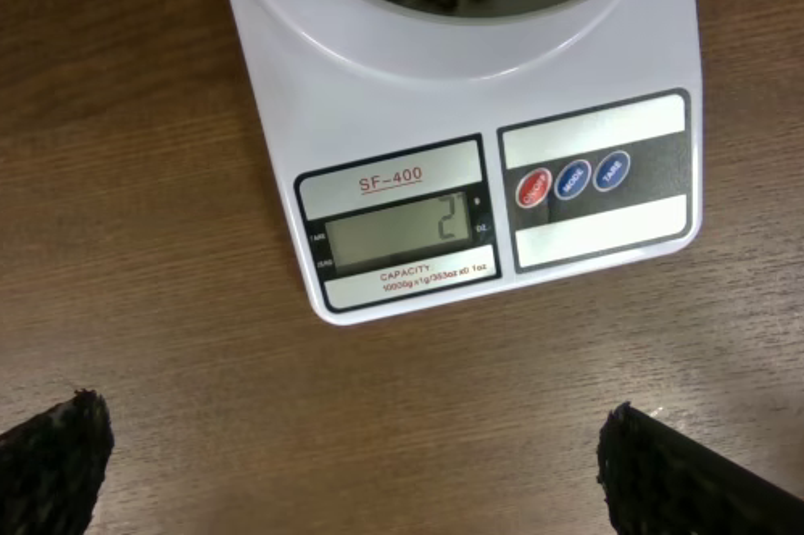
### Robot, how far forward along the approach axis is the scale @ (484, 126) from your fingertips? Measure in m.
Approximately 0.111 m.

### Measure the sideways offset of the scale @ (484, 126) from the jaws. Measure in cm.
4.2 cm to the right to line up with the scale @ (484, 126).

